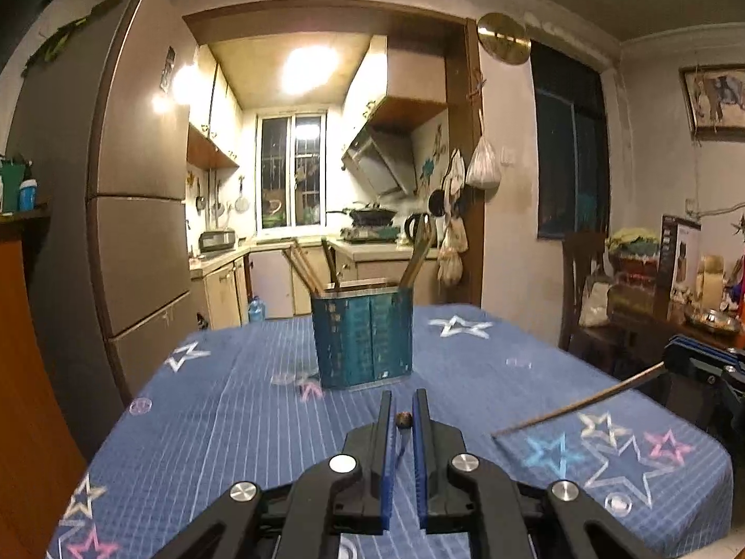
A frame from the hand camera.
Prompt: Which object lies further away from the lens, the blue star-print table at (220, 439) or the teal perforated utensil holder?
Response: That's the teal perforated utensil holder.

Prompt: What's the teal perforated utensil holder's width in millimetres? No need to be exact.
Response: I'd put it at 141mm.

